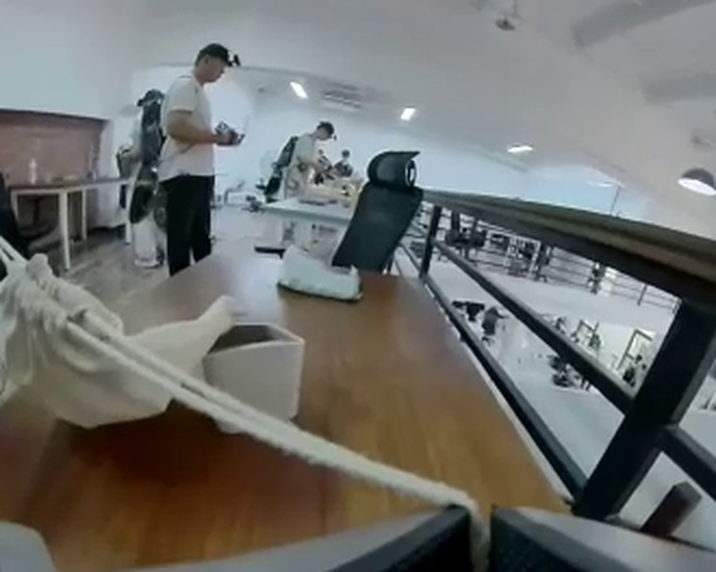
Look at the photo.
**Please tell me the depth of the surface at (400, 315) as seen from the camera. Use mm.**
Looks like 664 millimetres.

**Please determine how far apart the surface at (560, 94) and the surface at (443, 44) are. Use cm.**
166.8 centimetres

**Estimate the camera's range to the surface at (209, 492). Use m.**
0.238 metres, roughly.

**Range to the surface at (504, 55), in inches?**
Roughly 139.3 inches from the viewpoint.

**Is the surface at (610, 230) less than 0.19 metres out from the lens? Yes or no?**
no

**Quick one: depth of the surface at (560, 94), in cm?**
Its depth is about 358.8 centimetres.

